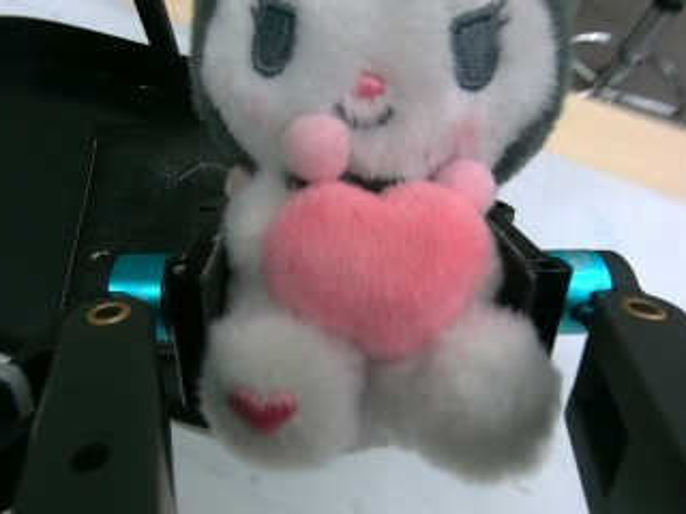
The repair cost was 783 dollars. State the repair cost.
783 dollars
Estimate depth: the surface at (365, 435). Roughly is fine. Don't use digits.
Eight centimetres
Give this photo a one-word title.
Plushie
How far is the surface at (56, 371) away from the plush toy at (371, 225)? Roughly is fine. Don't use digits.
Five centimetres
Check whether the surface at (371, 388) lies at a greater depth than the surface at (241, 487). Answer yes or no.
No
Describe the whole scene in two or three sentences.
A white and grey plush character holding a fuzzy pink heart sits between the black jaws of a gripper with shiny teal parts. One of its feet has a small red heart stitched on it. Behind it are a black surface on the left, a pale tabletop, and part of a metal stand or chair base at the upper right.
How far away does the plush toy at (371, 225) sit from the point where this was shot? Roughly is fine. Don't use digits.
Seven centimetres
